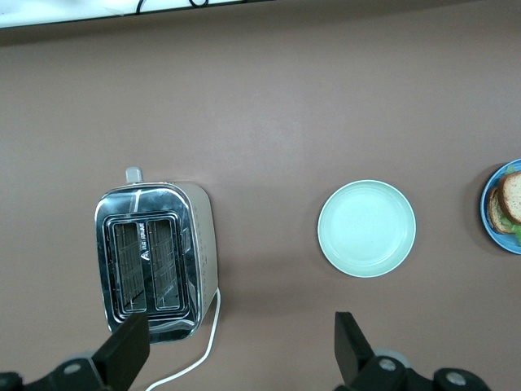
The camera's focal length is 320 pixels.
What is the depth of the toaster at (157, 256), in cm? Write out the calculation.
Physical size ~ 24.4 cm
Edge pixels: (150, 182), (165, 341)
Size in pixels = sqrt((165 - 150)**2 + (341 - 182)**2) = 160 px
Distance = focal length * physical size / size in pixels = 320 * 24.4 / 160 = 48.8 cm
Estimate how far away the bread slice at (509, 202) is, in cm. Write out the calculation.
Physical size ~ 8.6 cm
Edge pixels: (509, 175), (509, 219)
Size in pixels = 219 - 175 = 44 px
Distance = focal length * physical size / size in pixels = 320 * 8.6 / 44 = 62.5 cm
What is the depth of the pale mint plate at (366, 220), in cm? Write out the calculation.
Physical size ~ 19.9 cm
Edge pixels: (317, 228), (415, 228)
Size in pixels = 415 - 317 = 98 px
Distance = focal length * physical size / size in pixels = 320 * 19.9 / 98 = 65.0 cm
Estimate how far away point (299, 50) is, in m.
0.636
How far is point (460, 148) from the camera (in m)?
0.645
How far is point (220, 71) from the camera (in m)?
0.640
